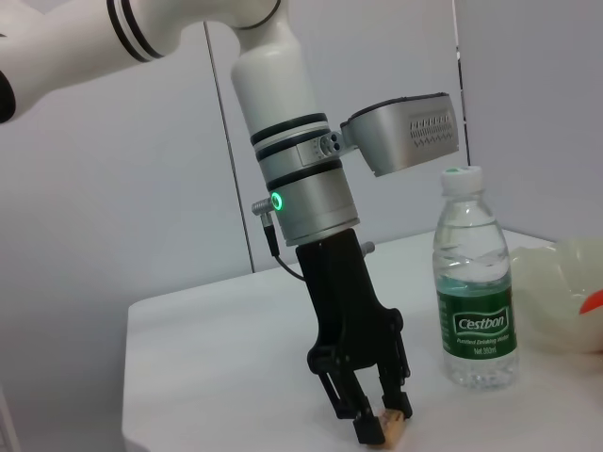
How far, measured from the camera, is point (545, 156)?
80.8cm

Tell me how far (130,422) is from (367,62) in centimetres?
64.2

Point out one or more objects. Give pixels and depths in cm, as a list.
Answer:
- eraser [395,420]: 42.6 cm

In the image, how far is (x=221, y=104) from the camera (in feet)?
2.81

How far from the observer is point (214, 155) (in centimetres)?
86.8

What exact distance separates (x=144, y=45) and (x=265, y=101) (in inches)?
4.10

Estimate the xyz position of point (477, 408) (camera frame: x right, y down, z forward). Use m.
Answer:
(0.131, 0.140, 0.443)

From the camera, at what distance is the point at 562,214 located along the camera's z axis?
0.80 metres

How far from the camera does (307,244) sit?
401mm

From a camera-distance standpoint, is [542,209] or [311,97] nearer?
[311,97]

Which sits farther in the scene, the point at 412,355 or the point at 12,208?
the point at 12,208

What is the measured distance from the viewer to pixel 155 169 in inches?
33.38

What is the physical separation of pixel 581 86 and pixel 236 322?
1.701ft

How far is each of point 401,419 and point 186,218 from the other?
1.763 feet

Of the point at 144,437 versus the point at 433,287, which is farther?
the point at 433,287

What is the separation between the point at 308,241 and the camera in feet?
1.31

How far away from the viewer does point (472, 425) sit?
423 mm

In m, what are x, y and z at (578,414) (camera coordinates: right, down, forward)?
(0.195, 0.135, 0.415)
